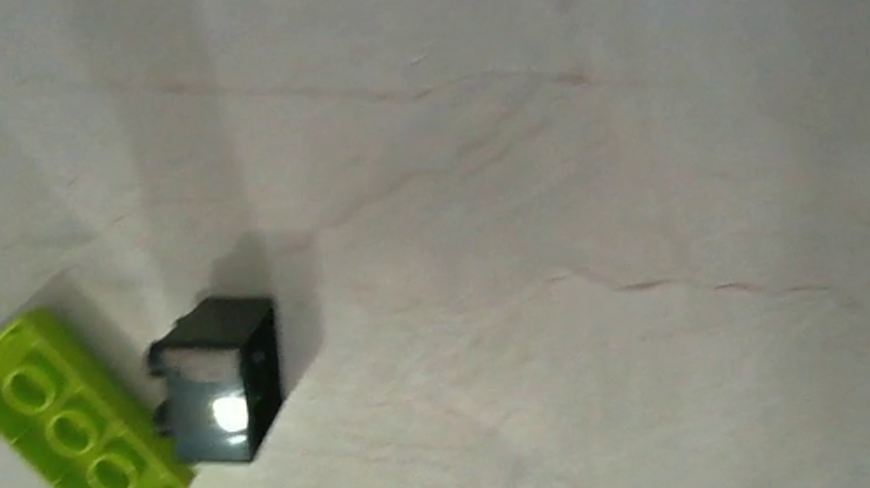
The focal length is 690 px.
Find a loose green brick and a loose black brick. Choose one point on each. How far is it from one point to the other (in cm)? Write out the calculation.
Loose green brick: at (69, 416), depth ~ 18.4 cm
Loose black brick: at (219, 376), depth ~ 15.6 cm
Difference in the image plane ~ 5.0 cm
Depth difference = 18.4 - 15.6 = 2.8 cm
Distance = sqrt(difference in the image plane**2 + depth difference**2) = sqrt(5.0**2 + 2.8**2) = 5.7 cm
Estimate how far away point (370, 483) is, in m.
0.199
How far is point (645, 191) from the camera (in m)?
0.167
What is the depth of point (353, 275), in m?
0.179
